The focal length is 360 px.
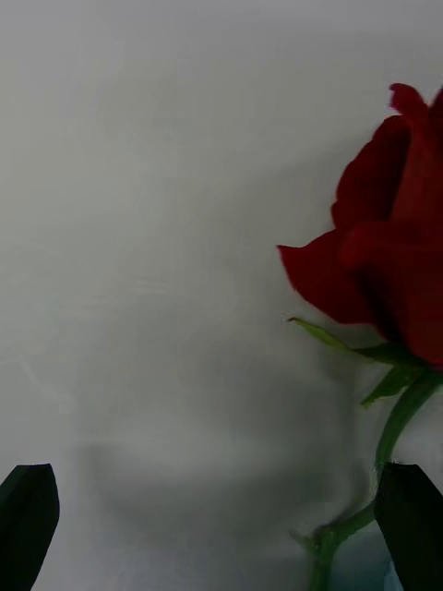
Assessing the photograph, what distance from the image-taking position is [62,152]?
101mm

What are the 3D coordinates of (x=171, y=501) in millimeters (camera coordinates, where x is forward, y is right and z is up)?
(126, -17, -72)

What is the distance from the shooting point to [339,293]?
0.251 feet

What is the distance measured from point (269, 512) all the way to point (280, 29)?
15.0 centimetres

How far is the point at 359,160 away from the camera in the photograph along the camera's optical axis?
0.302 ft

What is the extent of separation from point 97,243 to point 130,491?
0.282 ft

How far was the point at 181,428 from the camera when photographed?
120mm

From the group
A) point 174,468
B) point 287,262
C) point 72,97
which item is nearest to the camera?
point 287,262

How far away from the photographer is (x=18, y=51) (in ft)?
0.311

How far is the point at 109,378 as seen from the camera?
0.116 metres

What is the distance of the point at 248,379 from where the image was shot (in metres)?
0.116

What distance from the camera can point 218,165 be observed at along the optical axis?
0.101 metres

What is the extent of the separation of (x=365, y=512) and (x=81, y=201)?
0.137 meters

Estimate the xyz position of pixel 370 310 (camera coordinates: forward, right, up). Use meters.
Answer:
(0.077, 0.032, -0.003)

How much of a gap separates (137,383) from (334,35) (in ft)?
0.375

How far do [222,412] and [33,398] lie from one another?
0.062 metres

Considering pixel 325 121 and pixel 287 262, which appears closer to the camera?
pixel 287 262

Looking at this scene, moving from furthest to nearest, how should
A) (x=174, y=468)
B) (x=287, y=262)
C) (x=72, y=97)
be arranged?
(x=174, y=468) → (x=72, y=97) → (x=287, y=262)

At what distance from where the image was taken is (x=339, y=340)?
4.42 inches

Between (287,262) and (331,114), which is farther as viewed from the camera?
(331,114)

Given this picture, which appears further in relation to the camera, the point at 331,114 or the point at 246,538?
the point at 246,538

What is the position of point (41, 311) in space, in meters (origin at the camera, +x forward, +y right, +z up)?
(0.111, -0.055, -0.005)
